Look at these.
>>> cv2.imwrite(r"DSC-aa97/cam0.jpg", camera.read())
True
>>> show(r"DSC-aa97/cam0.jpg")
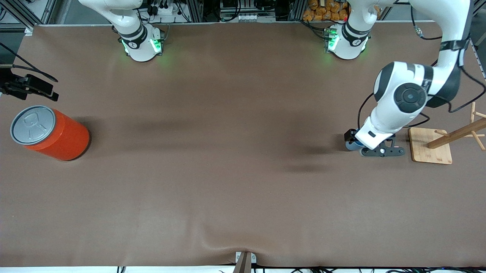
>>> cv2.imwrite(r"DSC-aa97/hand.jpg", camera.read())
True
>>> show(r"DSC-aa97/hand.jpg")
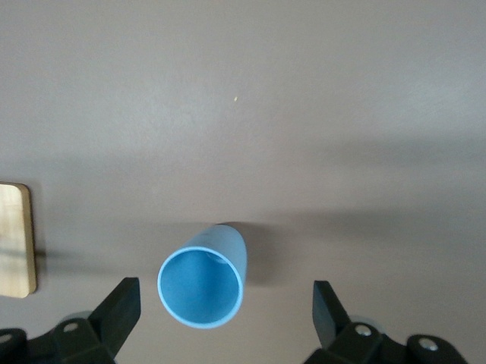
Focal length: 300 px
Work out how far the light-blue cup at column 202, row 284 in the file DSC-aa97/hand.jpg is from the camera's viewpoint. 32.5 centimetres
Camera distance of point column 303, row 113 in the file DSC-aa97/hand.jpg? 32.2 centimetres
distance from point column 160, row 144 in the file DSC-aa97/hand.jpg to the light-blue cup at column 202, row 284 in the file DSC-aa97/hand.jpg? 17.0 centimetres
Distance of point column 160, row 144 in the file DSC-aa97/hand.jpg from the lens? 34.9 centimetres
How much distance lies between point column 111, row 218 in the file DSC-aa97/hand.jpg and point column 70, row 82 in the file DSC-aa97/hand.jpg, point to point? 17.2 centimetres
